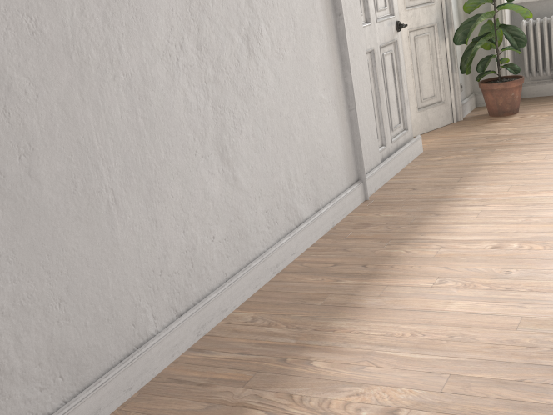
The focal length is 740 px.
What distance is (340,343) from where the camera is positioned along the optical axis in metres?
2.91

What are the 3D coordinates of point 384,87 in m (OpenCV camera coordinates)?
(0.76, -0.84, 5.25)

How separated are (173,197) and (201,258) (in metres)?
0.33

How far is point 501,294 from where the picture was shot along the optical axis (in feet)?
10.2

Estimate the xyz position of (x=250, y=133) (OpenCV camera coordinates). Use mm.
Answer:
(-129, -360, 3621)

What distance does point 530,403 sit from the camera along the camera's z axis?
2.31 meters

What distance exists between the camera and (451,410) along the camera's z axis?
7.69 feet

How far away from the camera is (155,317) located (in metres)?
2.96

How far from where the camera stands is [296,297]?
11.3 ft

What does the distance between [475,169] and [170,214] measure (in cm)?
270

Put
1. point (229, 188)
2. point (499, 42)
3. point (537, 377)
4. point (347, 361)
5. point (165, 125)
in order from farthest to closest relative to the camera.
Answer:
point (499, 42) > point (229, 188) > point (165, 125) > point (347, 361) > point (537, 377)

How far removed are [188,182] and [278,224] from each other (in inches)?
31.8

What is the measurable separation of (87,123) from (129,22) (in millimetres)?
475

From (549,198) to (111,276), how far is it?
2626mm

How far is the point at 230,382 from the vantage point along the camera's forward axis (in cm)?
276

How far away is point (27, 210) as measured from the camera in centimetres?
240

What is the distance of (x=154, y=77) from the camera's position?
2983mm

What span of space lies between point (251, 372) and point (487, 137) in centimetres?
377

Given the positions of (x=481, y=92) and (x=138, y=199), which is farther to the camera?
(x=481, y=92)

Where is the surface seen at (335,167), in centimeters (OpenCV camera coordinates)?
(35, -24, 447)

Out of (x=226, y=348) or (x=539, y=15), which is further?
(x=539, y=15)

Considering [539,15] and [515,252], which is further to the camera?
[539,15]

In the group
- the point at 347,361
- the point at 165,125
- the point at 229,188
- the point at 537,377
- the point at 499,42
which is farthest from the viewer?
the point at 499,42
